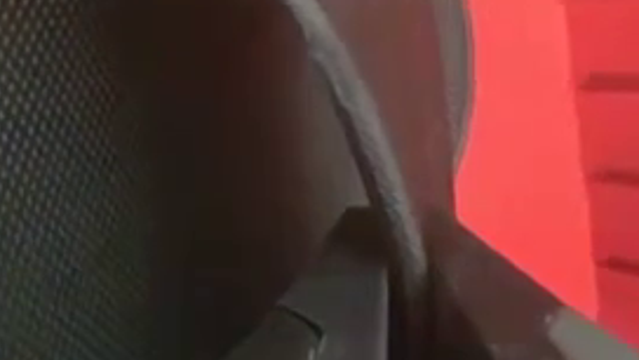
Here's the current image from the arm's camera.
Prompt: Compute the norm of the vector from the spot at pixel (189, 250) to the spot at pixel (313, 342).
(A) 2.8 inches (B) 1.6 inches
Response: (A) 2.8 inches

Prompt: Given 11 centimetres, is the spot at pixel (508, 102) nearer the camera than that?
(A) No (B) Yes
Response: (A) No

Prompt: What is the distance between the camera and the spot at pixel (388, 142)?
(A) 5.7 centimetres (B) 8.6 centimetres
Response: (B) 8.6 centimetres

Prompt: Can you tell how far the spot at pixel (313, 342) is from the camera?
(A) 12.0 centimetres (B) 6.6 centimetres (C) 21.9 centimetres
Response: (B) 6.6 centimetres

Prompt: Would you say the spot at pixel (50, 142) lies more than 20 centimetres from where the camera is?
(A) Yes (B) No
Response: (B) No

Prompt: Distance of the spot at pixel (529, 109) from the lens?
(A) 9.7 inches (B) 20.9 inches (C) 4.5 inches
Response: (A) 9.7 inches

